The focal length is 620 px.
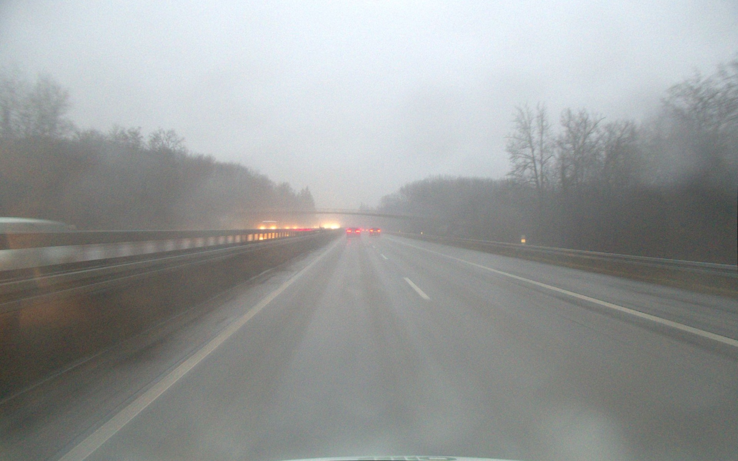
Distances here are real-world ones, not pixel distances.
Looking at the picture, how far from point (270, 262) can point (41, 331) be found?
1500cm

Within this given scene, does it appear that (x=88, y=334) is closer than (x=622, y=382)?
No

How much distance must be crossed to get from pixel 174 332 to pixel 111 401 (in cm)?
342

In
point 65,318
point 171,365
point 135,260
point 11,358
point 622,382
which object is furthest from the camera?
point 135,260

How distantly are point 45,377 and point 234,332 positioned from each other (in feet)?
11.2

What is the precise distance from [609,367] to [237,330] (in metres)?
5.05

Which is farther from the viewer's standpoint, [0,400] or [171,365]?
[171,365]

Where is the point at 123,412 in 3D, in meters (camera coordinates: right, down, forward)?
(-2.06, 1.45, 5.08)

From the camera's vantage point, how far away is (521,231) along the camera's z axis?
121 ft

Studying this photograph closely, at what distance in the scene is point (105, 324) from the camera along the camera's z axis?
7474 mm

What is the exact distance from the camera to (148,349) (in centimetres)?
786

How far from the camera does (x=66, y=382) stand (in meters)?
5.80

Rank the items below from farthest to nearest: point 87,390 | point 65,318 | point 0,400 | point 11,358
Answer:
1. point 65,318
2. point 87,390
3. point 11,358
4. point 0,400

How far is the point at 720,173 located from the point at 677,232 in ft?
55.2

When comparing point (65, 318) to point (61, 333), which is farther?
point (65, 318)

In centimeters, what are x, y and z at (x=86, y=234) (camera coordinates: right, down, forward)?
(-418, 10, 899)

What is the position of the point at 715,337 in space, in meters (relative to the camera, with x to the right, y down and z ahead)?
(4.99, 1.55, 9.09)

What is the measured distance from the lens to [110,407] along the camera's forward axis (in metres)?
5.20

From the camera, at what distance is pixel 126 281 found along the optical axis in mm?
9316

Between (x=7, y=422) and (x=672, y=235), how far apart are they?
4811cm

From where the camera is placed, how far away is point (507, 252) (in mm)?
37171

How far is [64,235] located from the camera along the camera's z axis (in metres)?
8.13

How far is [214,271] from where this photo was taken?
13.4 m
